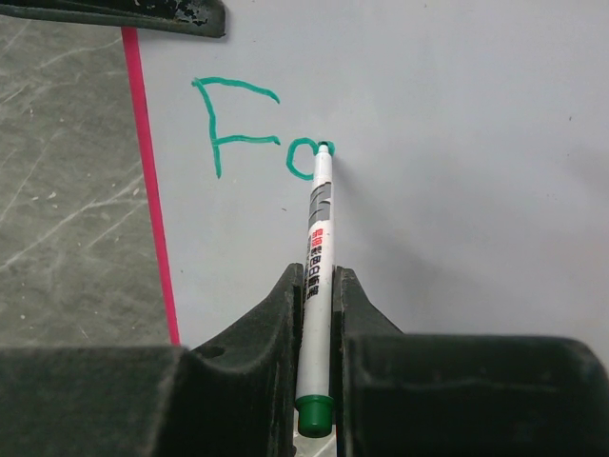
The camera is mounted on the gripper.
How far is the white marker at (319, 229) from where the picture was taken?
approximately 15.1 cm
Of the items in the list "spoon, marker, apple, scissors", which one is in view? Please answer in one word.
Marker
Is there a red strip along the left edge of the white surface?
Yes, a red strip runs along the left edge of the white surface.
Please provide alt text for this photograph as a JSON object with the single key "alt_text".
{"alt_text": "A black gripper holds a white marker with a green end against a white surface bearing green handwriting."}
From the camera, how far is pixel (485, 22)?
approximately 16.7 cm
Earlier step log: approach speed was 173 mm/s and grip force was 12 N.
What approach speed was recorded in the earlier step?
The recorded approach speed was 173 mm/s.
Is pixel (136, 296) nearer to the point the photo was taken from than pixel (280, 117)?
no
